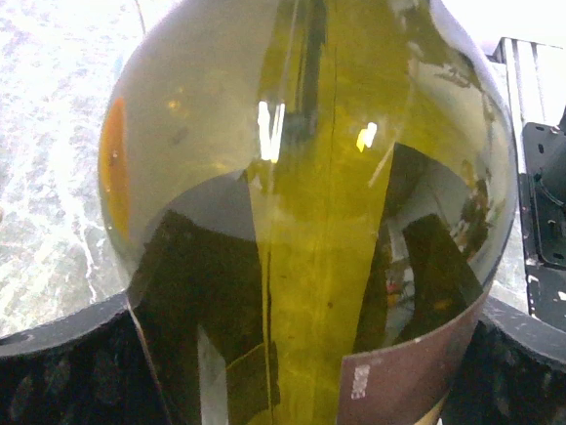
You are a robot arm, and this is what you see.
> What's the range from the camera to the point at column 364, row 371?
0.072 m
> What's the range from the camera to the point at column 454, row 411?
0.110 m
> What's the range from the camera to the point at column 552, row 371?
0.062 m
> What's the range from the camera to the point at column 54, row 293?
0.364 m
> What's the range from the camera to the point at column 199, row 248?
0.068 m
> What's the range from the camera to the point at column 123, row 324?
0.093 m
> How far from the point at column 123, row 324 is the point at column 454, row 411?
0.088 m
